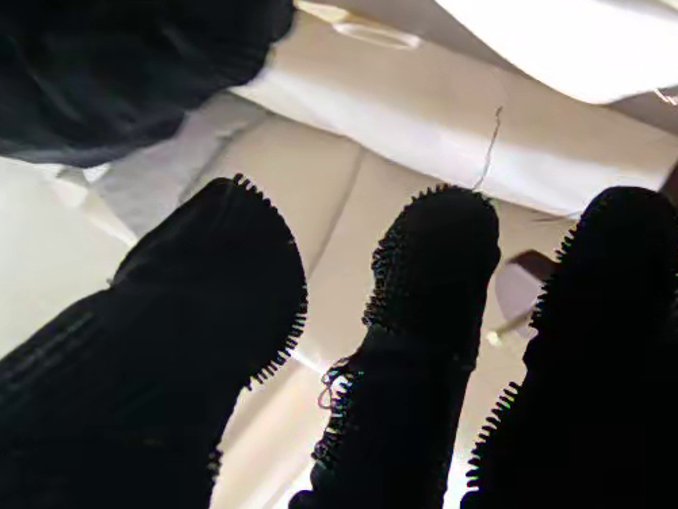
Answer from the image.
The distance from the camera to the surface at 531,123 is 60 cm.
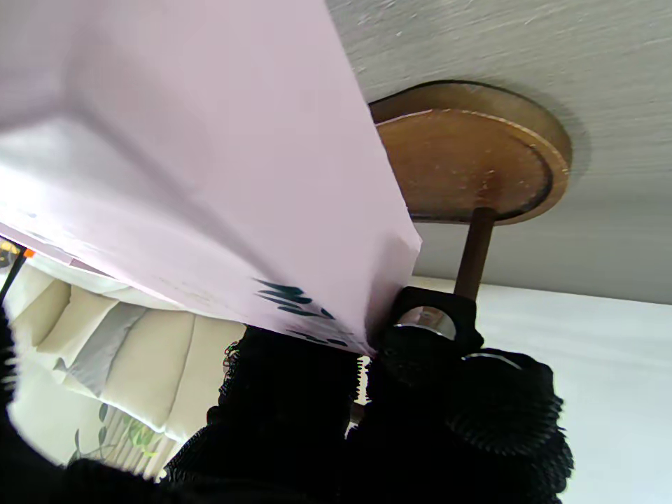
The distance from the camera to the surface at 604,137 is 19 cm.
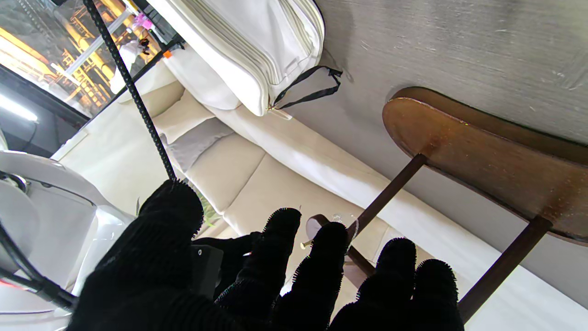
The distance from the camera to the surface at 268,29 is 26 cm.
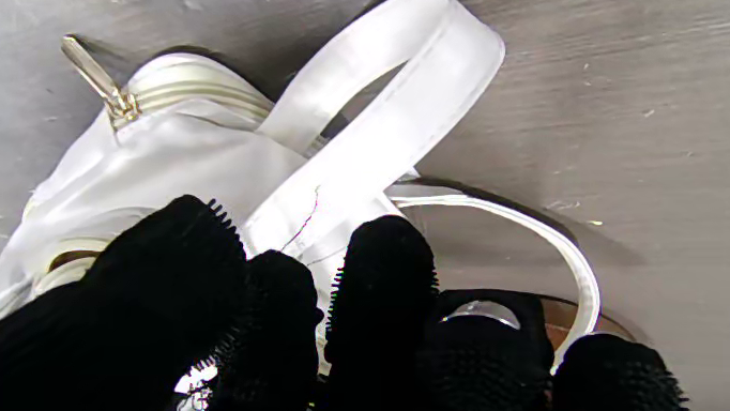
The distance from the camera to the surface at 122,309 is 7 cm.
